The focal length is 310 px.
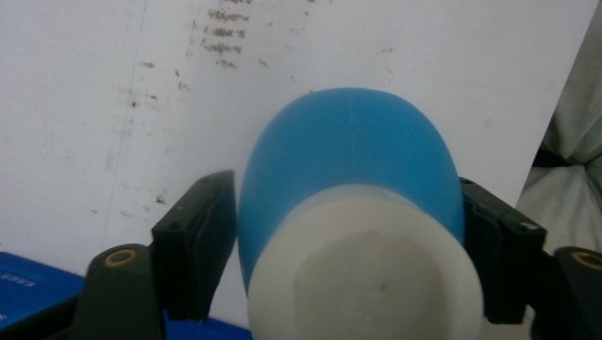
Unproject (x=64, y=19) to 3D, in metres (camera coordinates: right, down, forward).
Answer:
(-0.178, -0.114, 0.230)

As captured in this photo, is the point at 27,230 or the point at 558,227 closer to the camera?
the point at 27,230

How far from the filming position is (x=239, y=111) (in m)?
0.229

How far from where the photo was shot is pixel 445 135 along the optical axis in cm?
22.1

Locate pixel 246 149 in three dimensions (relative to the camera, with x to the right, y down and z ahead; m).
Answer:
(-0.042, -0.016, 0.233)

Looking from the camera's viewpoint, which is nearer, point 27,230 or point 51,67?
point 51,67

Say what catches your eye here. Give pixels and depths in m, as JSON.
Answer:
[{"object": "blue box", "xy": [29, 284], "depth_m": 0.233}]

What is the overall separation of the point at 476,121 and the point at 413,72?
0.056 metres

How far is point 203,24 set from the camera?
22.2 cm

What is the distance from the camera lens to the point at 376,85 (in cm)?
22.0

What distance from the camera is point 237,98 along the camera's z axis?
228 mm

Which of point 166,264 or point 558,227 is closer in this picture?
point 166,264

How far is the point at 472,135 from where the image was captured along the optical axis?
22.0cm

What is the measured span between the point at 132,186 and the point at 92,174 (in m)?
0.034

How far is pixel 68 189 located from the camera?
0.248 meters

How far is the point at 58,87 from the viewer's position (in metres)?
0.237

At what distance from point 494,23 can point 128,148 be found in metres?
0.281

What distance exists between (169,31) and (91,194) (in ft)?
0.471
